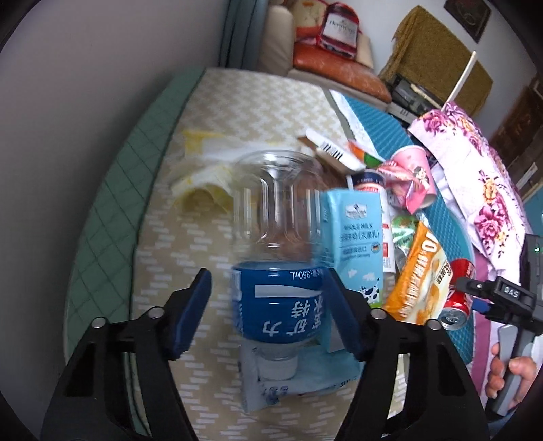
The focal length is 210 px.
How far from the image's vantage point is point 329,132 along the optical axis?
1.052 feet

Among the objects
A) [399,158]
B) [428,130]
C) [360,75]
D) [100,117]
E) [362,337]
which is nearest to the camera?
[362,337]

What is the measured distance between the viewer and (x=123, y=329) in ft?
0.204

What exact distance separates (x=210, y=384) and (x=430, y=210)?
0.414 m

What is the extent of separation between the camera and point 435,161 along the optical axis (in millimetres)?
603

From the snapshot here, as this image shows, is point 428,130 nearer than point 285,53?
Yes

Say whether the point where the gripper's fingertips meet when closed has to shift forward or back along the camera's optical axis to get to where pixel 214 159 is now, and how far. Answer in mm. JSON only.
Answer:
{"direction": "forward", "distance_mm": 48}

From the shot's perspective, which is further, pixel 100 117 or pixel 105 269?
pixel 100 117

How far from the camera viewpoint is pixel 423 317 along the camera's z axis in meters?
0.150

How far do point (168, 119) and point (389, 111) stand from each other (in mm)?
1599

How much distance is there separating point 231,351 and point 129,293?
0.101 m

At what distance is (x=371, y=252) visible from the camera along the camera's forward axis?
5.64 inches

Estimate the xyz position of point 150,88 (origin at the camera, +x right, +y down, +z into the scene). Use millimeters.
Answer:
(-248, -285, 332)

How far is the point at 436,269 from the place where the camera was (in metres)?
0.172

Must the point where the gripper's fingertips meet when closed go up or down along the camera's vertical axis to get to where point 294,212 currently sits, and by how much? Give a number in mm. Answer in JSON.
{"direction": "up", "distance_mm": 40}

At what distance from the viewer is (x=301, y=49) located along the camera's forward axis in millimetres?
905

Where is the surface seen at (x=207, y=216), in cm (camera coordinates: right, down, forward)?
(-5.6, -0.5, 19.9)

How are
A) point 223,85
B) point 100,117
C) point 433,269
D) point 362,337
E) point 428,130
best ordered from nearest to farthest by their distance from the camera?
point 362,337, point 433,269, point 100,117, point 223,85, point 428,130

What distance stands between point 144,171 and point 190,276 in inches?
5.43

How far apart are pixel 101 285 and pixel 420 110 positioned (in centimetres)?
203.1

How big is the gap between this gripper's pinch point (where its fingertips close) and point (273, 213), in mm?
39

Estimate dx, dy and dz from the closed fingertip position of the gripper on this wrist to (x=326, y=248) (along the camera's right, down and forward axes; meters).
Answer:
(0.043, -0.015, 0.011)

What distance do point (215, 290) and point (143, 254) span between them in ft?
0.245

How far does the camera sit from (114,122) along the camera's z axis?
0.829ft

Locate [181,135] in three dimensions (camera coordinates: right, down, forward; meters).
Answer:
(-0.113, -0.116, 0.250)

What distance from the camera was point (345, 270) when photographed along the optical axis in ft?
0.450
